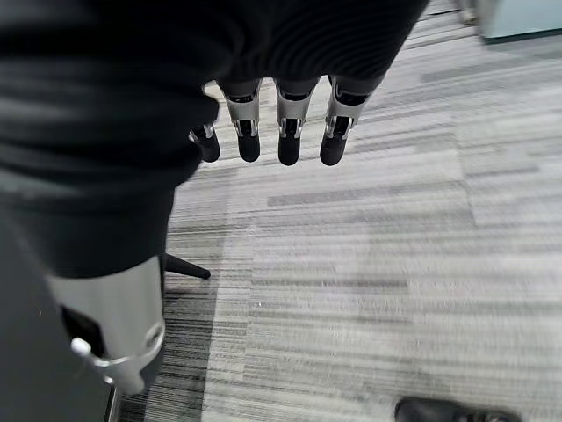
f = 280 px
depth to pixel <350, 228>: 60.1 cm.
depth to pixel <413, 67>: 70.1 cm.
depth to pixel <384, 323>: 51.4 cm.
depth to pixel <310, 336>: 54.7 cm.
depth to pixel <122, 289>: 6.7 cm.
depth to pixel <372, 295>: 53.7 cm.
